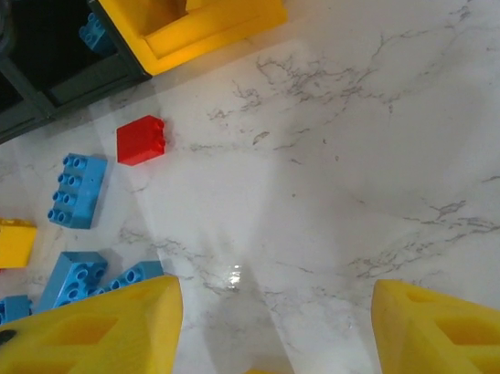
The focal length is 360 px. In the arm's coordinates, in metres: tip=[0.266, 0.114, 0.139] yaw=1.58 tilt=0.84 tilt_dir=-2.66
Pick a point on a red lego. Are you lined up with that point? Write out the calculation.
Red lego: at (140, 139)
Where the gripper would land if it went straight down: (381, 280)
Error right in the picture ≈ -0.180 m
Error up in the picture ≈ 0.107 m
Picture right, in the arm's axes = (cos(yaw), sin(yaw)) = (cos(1.58), sin(1.58)) = (-0.009, 1.000)
Picture up, in the arm's axes = (-sin(yaw), cos(yaw)) = (-1.000, -0.009)
Move = error right * picture right + error up * picture up = -0.180 * (-0.009, 1.000) + 0.107 * (-1.000, -0.009) = (-0.105, -0.181) m
Goal = tip + move = (0.266, 0.114) + (-0.105, -0.181) = (0.161, -0.067) m
Distance to move = sqrt((-0.105)^2 + (-0.181)^2) = 0.209 m
Lined up (within 0.02 m)? 0.209 >= 0.02, so no
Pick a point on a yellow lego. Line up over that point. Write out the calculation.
Yellow lego: at (7, 237)
Where the gripper would land if it went straight down: (381, 280)
Error right in the picture ≈ -0.330 m
Error up in the picture ≈ 0.031 m
Picture right, in the arm's axes = (cos(yaw), sin(yaw)) = (cos(1.58), sin(1.58)) = (-0.009, 1.000)
Picture up, in the arm's axes = (-sin(yaw), cos(yaw)) = (-1.000, -0.009)
Move = error right * picture right + error up * picture up = -0.330 * (-0.009, 1.000) + 0.031 * (-1.000, -0.009) = (-0.028, -0.330) m
Goal = tip + move = (0.266, 0.114) + (-0.028, -0.330) = (0.238, -0.216) m
Distance to move = sqrt((-0.028)^2 + (-0.330)^2) = 0.331 m
Lined up before moving (within 0.02 m)? 0.331 >= 0.02, so no
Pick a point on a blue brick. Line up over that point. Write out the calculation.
Blue brick: at (75, 198)
Where the gripper would land if it went straight down: (381, 280)
Error right in the picture ≈ -0.246 m
Error up in the picture ≈ 0.062 m
Picture right, in the arm's axes = (cos(yaw), sin(yaw)) = (cos(1.58), sin(1.58)) = (-0.009, 1.000)
Picture up, in the arm's axes = (-sin(yaw), cos(yaw)) = (-1.000, -0.009)
Move = error right * picture right + error up * picture up = -0.246 * (-0.009, 1.000) + 0.062 * (-1.000, -0.009) = (-0.060, -0.247) m
Goal = tip + move = (0.266, 0.114) + (-0.060, -0.247) = (0.206, -0.133) m
Distance to move = sqrt((-0.060)^2 + (-0.247)^2) = 0.254 m
Lined up before moving (within 0.02 m)? 0.254 >= 0.02, so no
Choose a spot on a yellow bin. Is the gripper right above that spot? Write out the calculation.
Yellow bin: at (190, 2)
Where the gripper would land if it went straight down: (381, 280)
Error right in the picture ≈ -0.113 m
Error up in the picture ≈ 0.194 m
Picture right, in the arm's axes = (cos(yaw), sin(yaw)) = (cos(1.58), sin(1.58)) = (-0.009, 1.000)
Picture up, in the arm's axes = (-sin(yaw), cos(yaw)) = (-1.000, -0.009)
Move = error right * picture right + error up * picture up = -0.113 * (-0.009, 1.000) + 0.194 * (-1.000, -0.009) = (-0.193, -0.115) m
Goal = tip + move = (0.266, 0.114) + (-0.193, -0.115) = (0.073, -0.001) m
Distance to move = sqrt((-0.193)^2 + (-0.115)^2) = 0.225 m
Lined up (within 0.02 m)? 0.225 >= 0.02, so no
